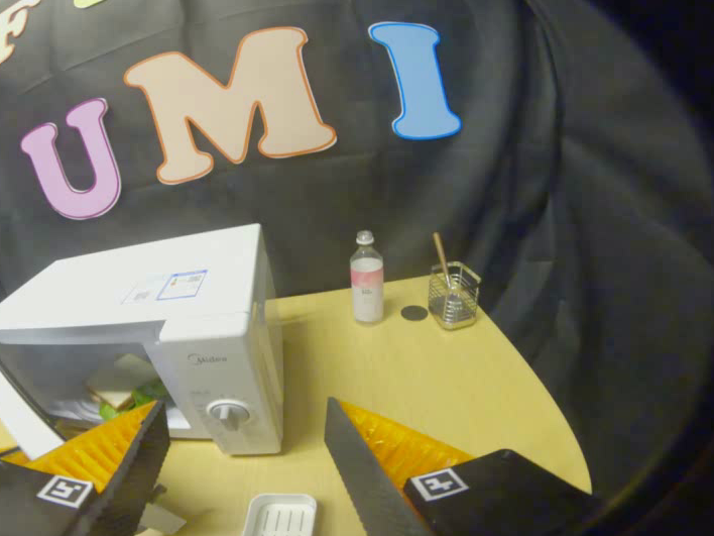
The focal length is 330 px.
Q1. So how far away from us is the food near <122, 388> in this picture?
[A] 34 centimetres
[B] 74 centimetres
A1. [A] 34 centimetres

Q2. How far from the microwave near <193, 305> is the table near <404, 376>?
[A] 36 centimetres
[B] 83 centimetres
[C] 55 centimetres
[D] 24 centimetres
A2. [A] 36 centimetres

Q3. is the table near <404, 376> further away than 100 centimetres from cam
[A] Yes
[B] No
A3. [B] No

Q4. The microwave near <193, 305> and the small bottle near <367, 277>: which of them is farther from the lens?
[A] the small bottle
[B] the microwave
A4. [A] the small bottle

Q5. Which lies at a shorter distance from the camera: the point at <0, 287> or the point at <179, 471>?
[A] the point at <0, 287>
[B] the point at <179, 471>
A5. [B] the point at <179, 471>

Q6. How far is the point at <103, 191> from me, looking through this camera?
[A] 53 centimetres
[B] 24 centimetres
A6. [A] 53 centimetres

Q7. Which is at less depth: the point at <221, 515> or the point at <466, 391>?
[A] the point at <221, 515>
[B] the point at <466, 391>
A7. [A] the point at <221, 515>

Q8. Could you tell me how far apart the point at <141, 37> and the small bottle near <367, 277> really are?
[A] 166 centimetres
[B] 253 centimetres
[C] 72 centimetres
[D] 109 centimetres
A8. [C] 72 centimetres

